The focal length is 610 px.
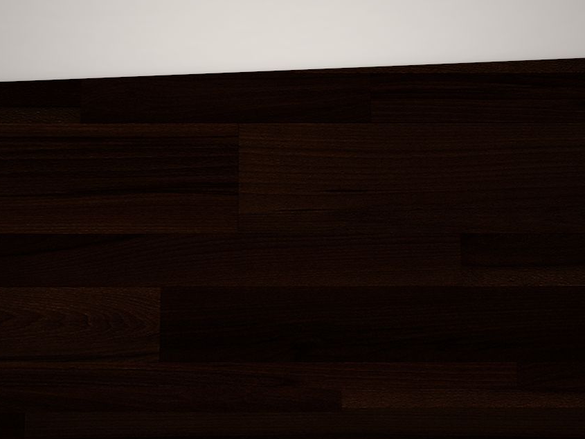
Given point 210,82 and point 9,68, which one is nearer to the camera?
point 9,68

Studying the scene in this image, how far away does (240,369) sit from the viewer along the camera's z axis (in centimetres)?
48

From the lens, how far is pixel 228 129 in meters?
0.48

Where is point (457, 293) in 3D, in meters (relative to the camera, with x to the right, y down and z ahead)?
(0.13, 0.06, 0.48)

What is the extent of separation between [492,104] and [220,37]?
273 mm

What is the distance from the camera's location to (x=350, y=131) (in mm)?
479

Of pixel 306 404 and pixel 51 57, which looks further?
pixel 306 404

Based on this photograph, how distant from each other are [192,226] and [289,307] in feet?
0.32

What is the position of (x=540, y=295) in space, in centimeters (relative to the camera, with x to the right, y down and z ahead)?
(19, 6, 49)

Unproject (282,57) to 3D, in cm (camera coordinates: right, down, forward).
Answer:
(-1, -9, 34)

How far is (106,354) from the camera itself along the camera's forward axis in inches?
18.6

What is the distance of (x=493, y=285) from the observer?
48 centimetres

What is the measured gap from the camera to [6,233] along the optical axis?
468 mm

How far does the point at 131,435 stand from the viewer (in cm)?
47

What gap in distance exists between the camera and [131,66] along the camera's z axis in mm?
339

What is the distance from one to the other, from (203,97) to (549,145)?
0.90 feet

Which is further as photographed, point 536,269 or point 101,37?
point 536,269

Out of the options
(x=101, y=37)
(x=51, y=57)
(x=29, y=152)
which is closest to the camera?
(x=101, y=37)

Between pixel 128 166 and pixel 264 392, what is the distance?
20 centimetres

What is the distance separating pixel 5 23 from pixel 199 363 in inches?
11.7

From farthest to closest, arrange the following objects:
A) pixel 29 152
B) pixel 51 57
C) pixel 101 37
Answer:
pixel 29 152 > pixel 51 57 > pixel 101 37

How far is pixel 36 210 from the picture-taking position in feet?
1.54

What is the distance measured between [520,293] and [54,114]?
15.3 inches
